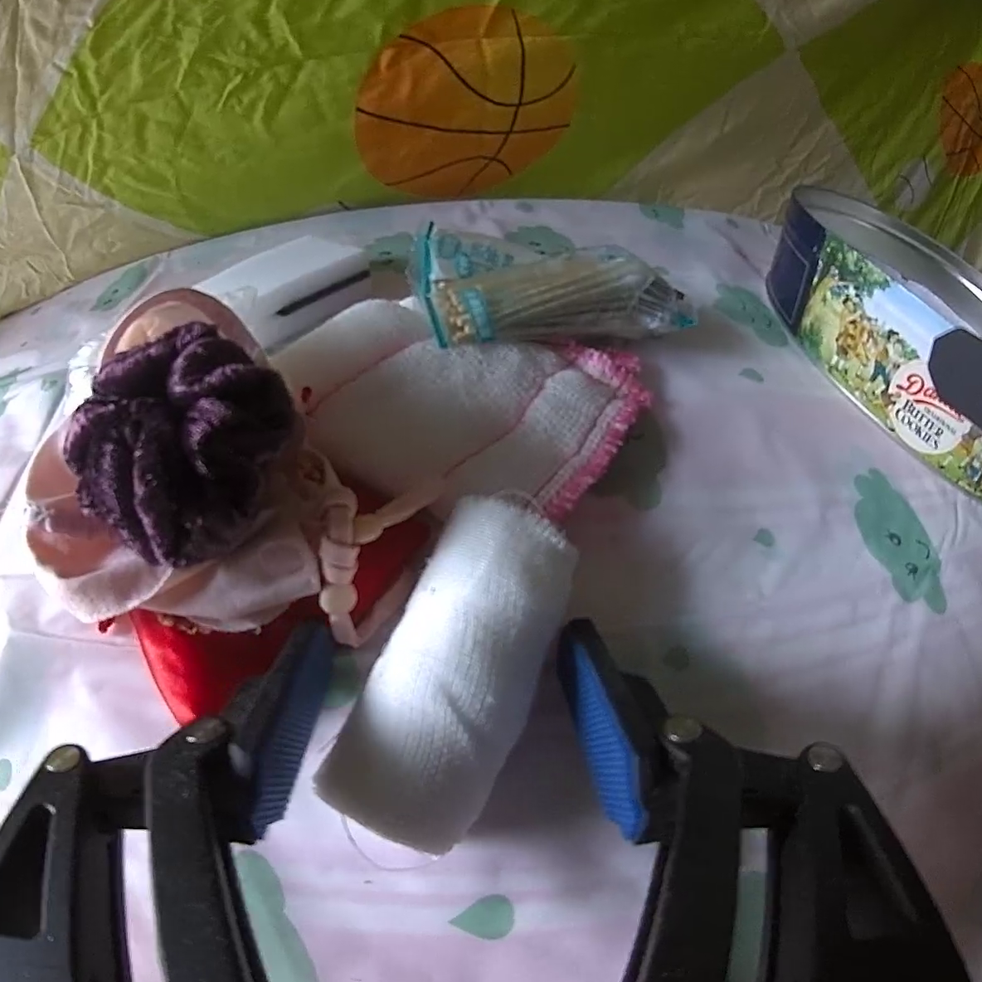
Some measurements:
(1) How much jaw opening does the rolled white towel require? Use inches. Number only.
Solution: 1.3
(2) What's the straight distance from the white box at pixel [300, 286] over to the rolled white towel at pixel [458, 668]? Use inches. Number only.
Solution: 7.5
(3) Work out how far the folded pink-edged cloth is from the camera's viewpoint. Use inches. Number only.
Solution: 6.0
